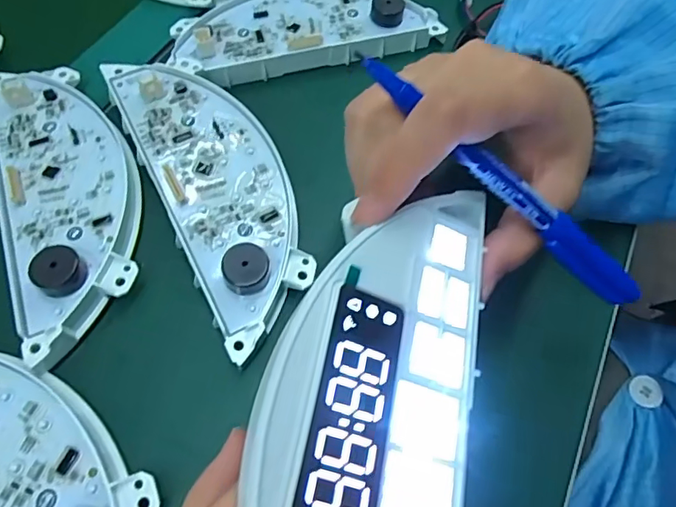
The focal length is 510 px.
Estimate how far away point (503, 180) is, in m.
0.178
